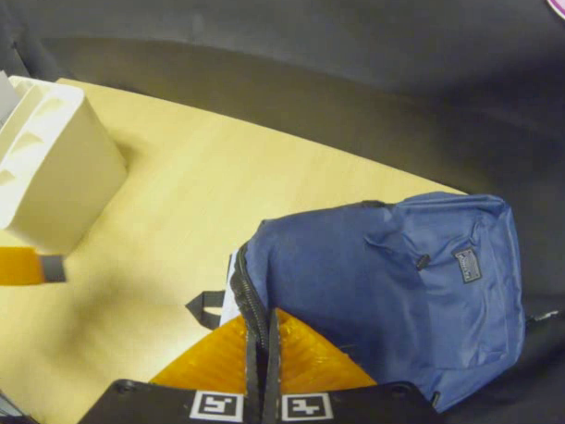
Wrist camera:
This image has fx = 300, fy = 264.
The camera sees point (68, 81) at a depth of 61.7 cm.
Point (149, 115) has a depth from the camera of 56.6 cm.
From the viewpoint of this photo, point (99, 254) is 41.3 cm away.
